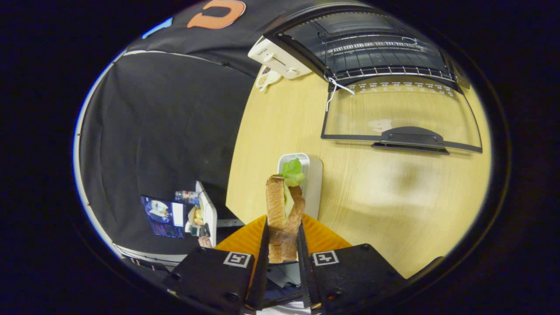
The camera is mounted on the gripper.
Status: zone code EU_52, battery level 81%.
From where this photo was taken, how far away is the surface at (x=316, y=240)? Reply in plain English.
The surface at (x=316, y=240) sits 87mm from the camera.
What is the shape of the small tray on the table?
The small tray is rectangular with rounded corners.
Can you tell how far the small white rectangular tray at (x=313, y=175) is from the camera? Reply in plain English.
Seen from the camera, the small white rectangular tray at (x=313, y=175) lies at a depth of 245mm.
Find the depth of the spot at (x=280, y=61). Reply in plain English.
In camera coordinates, the spot at (x=280, y=61) has a depth of 269mm.
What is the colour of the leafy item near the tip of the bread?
The leafy item is green.
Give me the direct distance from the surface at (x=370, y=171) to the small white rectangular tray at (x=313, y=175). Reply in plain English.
The 3D distance between the surface at (x=370, y=171) and the small white rectangular tray at (x=313, y=175) comes to 100mm.
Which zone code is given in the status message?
The zone code given is EU_52.
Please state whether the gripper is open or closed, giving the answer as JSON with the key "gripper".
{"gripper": "closed"}
